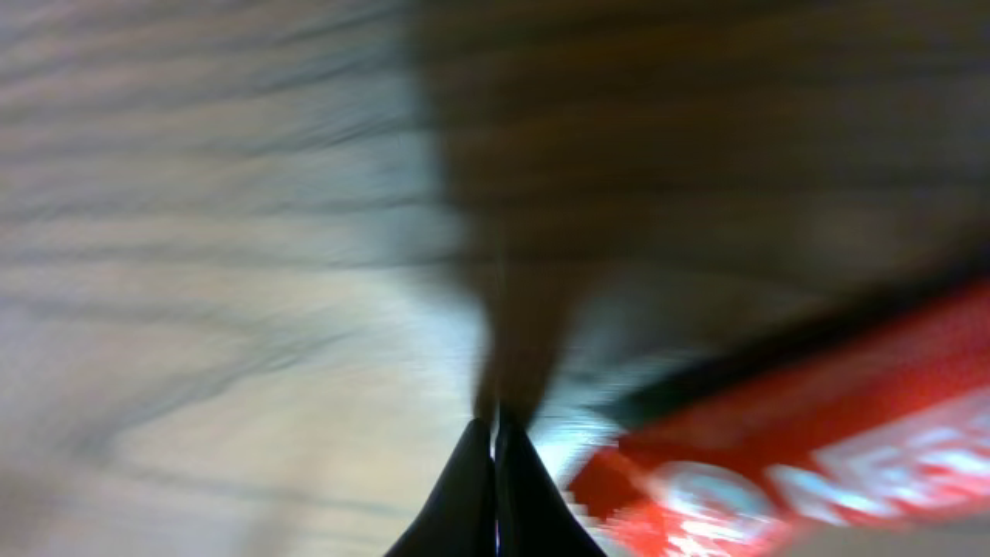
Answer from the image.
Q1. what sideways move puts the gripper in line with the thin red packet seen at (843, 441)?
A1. right by 54 mm

